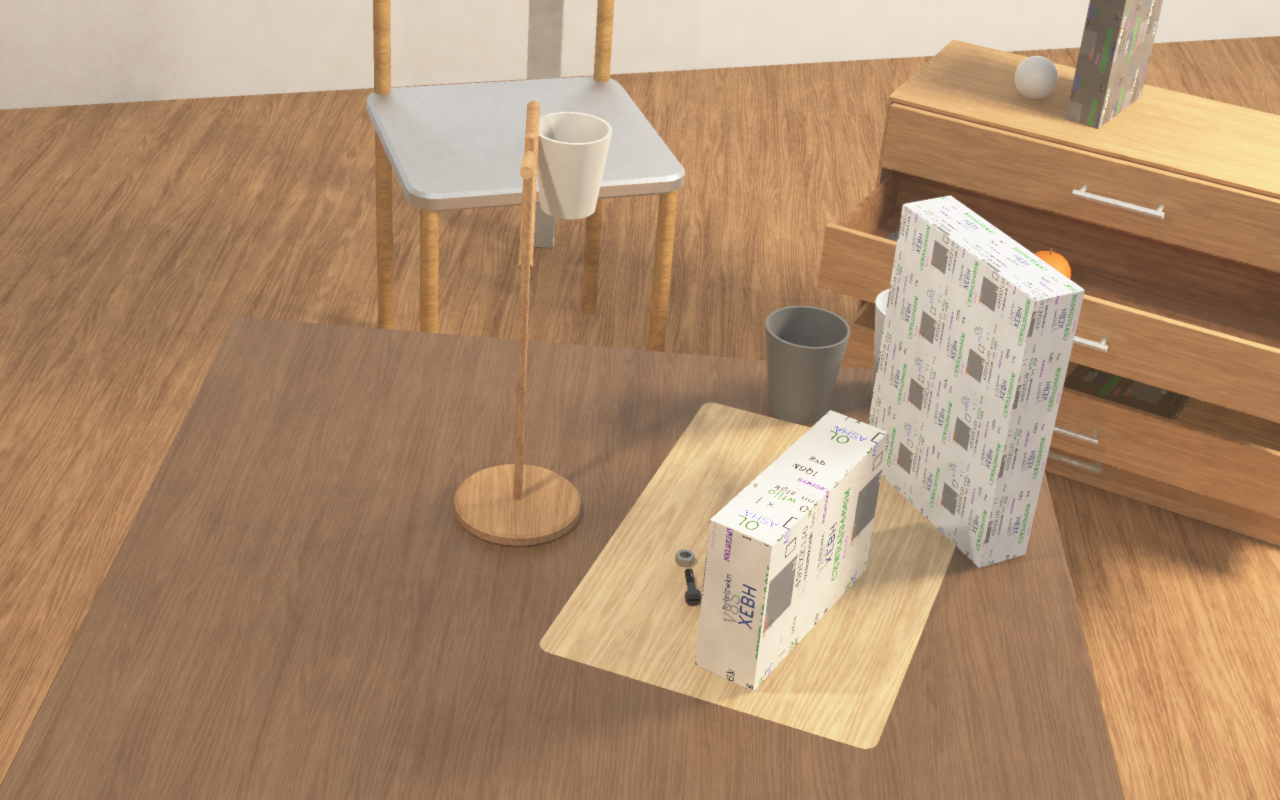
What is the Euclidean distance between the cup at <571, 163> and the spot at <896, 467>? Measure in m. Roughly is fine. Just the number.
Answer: 0.4
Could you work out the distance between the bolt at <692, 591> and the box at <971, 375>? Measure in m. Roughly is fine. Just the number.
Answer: 0.3
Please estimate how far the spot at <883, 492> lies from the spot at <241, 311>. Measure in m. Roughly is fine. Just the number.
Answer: 1.8
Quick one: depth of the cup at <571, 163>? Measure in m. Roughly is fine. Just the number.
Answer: 1.7
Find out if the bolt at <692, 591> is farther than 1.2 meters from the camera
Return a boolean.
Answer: True
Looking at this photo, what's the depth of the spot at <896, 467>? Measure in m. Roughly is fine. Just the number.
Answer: 1.8
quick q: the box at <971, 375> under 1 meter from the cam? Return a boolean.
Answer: False
